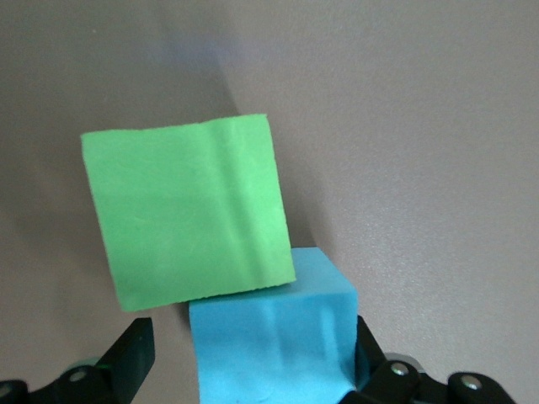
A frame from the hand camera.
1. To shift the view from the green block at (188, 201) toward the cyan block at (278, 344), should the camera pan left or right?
right
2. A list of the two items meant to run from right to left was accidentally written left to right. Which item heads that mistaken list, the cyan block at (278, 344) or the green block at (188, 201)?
the green block
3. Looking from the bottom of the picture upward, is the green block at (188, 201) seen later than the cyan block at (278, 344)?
yes
